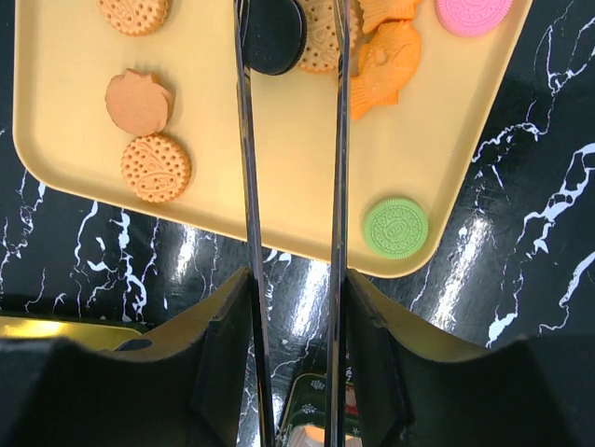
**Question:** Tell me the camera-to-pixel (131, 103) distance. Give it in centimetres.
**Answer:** 23.9 centimeters

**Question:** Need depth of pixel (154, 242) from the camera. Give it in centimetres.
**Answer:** 28.4 centimeters

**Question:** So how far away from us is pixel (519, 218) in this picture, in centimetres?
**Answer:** 25.6 centimeters

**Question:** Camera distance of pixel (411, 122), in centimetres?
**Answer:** 24.2 centimeters

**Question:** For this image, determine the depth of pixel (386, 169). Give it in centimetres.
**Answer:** 25.1 centimeters

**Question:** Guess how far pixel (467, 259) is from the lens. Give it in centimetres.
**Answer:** 26.7 centimeters

